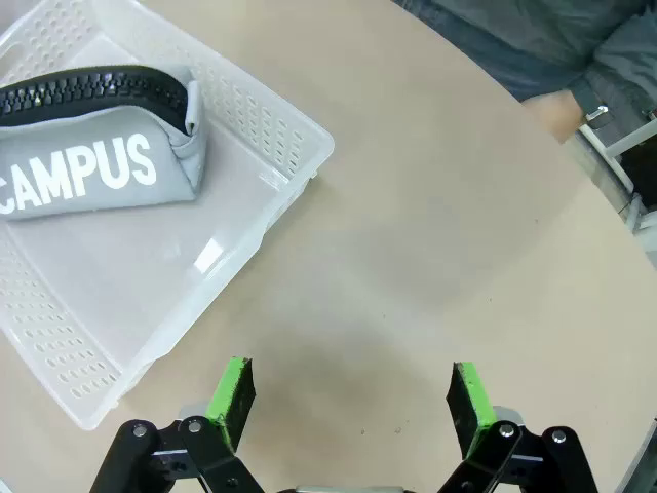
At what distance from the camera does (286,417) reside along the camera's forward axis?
0.795 feet

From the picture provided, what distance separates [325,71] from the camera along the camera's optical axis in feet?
0.954

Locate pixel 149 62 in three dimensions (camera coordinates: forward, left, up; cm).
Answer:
(25.9, 15.1, 16.1)

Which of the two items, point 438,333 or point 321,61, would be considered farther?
point 321,61

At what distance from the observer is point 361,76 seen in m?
0.294

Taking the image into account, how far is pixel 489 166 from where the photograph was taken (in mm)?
295

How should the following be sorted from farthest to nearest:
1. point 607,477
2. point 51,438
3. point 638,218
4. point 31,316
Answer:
1. point 638,218
2. point 607,477
3. point 51,438
4. point 31,316

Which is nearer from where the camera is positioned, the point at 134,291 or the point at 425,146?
the point at 134,291

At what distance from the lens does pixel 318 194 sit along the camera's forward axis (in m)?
0.271

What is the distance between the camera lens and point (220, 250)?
0.256 metres

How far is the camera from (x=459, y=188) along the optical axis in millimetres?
287

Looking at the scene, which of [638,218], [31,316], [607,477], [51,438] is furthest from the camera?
[638,218]

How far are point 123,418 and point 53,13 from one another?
341 mm

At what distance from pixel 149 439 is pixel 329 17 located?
35.3cm

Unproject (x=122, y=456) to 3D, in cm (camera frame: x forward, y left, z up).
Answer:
(7.6, 5.4, -5.3)

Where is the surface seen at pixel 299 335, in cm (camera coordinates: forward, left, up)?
(25.3, 2.0, -5.8)

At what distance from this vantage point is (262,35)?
29.0cm

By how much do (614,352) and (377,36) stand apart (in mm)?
387

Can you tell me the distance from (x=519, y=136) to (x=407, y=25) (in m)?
0.154

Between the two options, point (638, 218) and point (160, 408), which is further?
point (638, 218)

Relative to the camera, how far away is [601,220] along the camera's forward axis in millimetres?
305

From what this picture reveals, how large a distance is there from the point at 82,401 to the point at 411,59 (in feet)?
1.208

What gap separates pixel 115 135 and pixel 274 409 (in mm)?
211
